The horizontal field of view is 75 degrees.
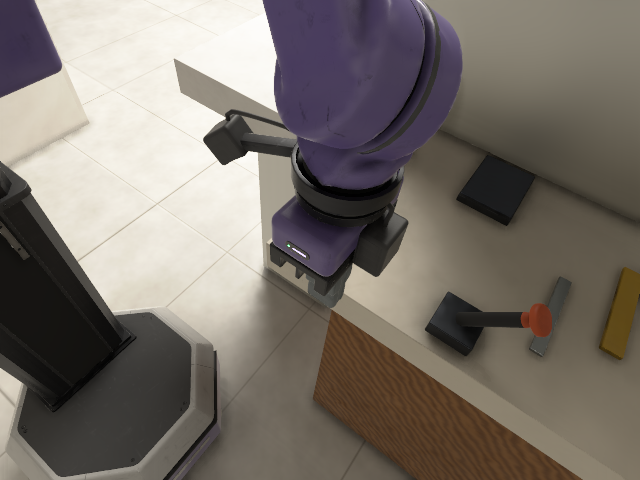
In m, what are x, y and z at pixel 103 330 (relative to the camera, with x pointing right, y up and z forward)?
(-0.529, -0.221, 1.012)

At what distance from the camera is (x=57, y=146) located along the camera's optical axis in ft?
6.27

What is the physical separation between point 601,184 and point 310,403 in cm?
99.8

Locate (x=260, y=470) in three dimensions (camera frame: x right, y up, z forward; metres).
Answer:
(-0.170, -0.657, 1.180)

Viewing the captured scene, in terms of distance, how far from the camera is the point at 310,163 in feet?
0.78

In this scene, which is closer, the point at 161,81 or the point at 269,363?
the point at 269,363

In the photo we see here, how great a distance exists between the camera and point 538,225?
66.7 centimetres

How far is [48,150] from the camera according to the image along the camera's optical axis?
74.44 inches

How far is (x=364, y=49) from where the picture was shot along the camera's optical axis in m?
0.17

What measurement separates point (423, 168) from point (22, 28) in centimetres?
57.8

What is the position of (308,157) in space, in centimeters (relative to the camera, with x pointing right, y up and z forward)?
(-0.7, 4.8, 23.8)

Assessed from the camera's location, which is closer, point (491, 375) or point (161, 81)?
point (491, 375)

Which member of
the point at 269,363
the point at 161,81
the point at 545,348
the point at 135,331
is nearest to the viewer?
the point at 545,348

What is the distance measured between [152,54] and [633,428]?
2721 millimetres

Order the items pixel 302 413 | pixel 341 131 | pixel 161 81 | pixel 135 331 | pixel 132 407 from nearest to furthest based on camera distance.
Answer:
pixel 341 131 → pixel 132 407 → pixel 135 331 → pixel 302 413 → pixel 161 81

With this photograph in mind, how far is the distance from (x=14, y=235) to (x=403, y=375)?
0.74 m

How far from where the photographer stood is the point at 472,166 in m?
0.74

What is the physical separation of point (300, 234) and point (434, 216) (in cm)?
45.4

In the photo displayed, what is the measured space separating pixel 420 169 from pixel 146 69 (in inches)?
85.07

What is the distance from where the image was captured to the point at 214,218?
67.95 inches

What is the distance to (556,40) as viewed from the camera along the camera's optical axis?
1.954ft

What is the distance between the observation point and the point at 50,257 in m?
0.77
